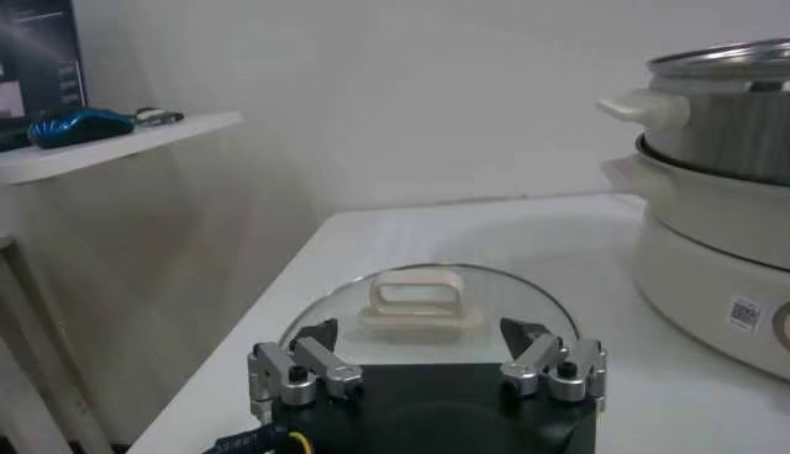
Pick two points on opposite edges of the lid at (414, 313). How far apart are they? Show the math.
Real span: about 28.1 cm
Opposite edges: (301, 313), (568, 313)
Span in pixels = 568 - 301 = 267 px
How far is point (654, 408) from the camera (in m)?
0.284
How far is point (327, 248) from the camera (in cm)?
61.7
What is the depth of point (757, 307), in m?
0.276
